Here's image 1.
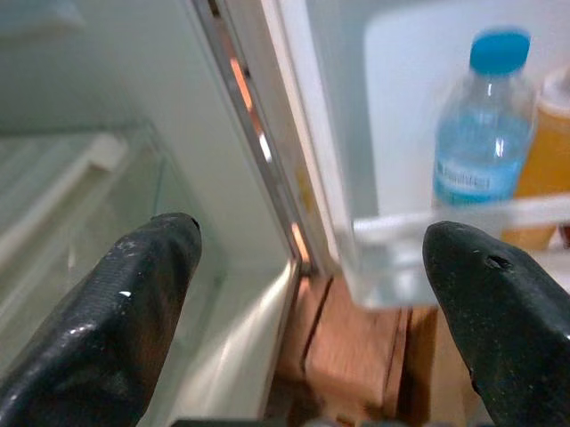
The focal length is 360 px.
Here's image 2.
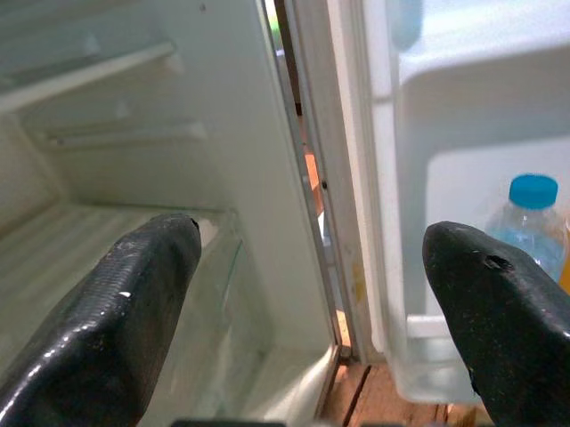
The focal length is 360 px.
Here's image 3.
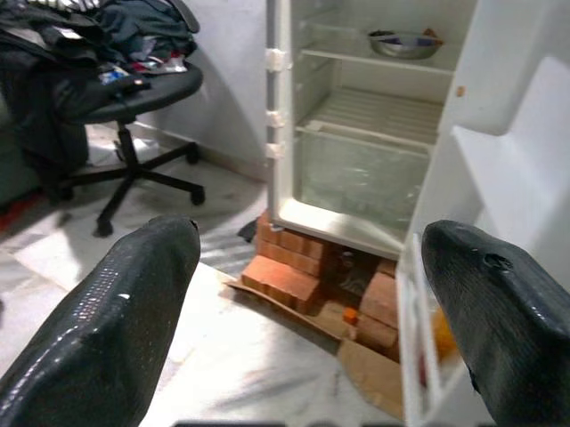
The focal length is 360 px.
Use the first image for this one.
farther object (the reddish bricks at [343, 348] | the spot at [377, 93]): The reddish bricks at [343, 348].
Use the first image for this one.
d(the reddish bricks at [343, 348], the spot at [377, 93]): 28.9 centimetres.
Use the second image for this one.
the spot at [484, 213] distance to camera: 31.4 centimetres.
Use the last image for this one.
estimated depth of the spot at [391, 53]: 70.8 centimetres.
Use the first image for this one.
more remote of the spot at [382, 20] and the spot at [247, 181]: The spot at [247, 181].
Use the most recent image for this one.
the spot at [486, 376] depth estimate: 7.2 centimetres.
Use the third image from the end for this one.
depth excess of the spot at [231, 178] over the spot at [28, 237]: 12.8 centimetres.
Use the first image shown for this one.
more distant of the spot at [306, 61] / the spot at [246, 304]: The spot at [246, 304].
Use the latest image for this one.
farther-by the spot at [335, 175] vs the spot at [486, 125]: 40.2 centimetres.
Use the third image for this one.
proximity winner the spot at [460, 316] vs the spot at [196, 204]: The spot at [460, 316].
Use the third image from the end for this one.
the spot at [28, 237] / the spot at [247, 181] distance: 18.4 centimetres.
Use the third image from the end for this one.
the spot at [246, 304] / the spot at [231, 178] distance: 15.9 centimetres.
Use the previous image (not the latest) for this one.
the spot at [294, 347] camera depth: 49.4 centimetres.
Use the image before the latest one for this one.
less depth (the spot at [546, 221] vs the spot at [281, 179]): The spot at [546, 221].
